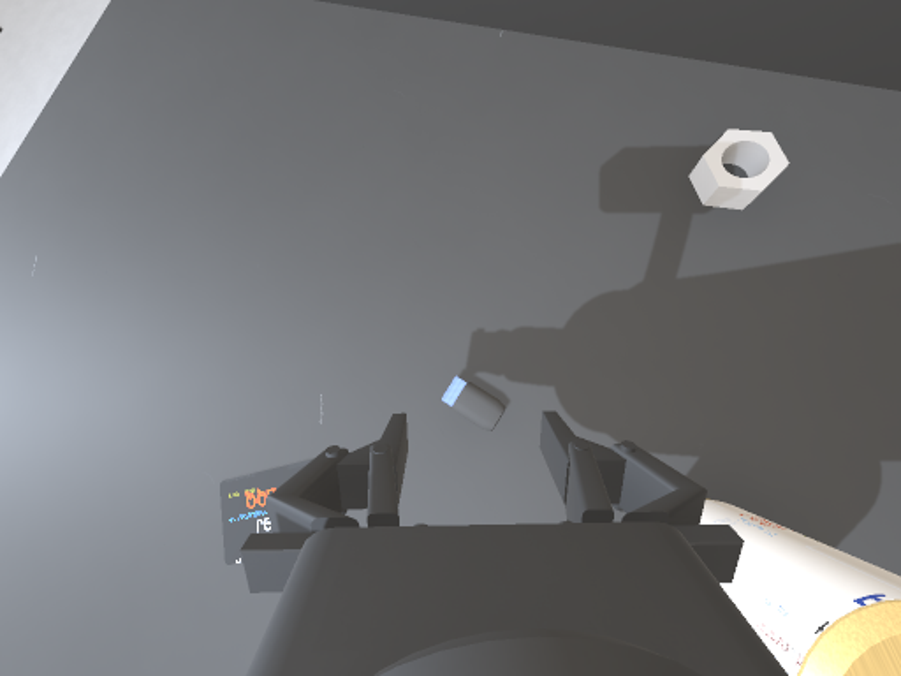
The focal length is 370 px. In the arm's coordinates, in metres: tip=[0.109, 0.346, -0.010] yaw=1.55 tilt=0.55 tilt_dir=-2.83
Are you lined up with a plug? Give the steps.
Plug: pixel (474, 404)
Where the gripper would land: (490, 426)
Gap right in the picture ≈ -0.009 m
Gap up in the picture ≈ 0.013 m
Picture right, in the arm's axes = (cos(yaw), sin(yaw)) = (cos(1.55), sin(1.55)) = (0.021, 1.000)
Picture up, in the arm's axes = (-sin(yaw), cos(yaw)) = (-1.000, 0.021)
Move = gap right × picture right + gap up × picture up = -0.009 × (0.021, 1.000) + 0.013 × (-1.000, 0.021) = (-0.013, -0.009) m
New position = tip + move = (0.109, 0.346) + (-0.013, -0.009) = (0.096, 0.337) m
Distance to move = √((-0.013)² + (-0.009)²) = 0.016 m
Lined up (within 0.02 m)? 0.016 < 0.02, so yes
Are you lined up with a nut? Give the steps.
Nut: pixel (743, 155)
Where the gripper would land: (490, 426)
Gap right in the picture ≈ 0.162 m
Gap up in the picture ≈ 0.160 m
Picture right, in the arm's axes = (cos(yaw), sin(yaw)) = (cos(1.55), sin(1.55)) = (0.021, 1.000)
Picture up, in the arm's axes = (-sin(yaw), cos(yaw)) = (-1.000, 0.021)
Move = gap right × picture right + gap up × picture up = 0.162 × (0.021, 1.000) + 0.160 × (-1.000, 0.021) = (-0.157, 0.165) m
New position = tip + move = (0.109, 0.346) + (-0.157, 0.165) = (-0.048, 0.511) m
Distance to move = √((-0.157)² + 0.165²) = 0.228 m
Lined up (within 0.02 m)? 0.228 ≥ 0.02, so no
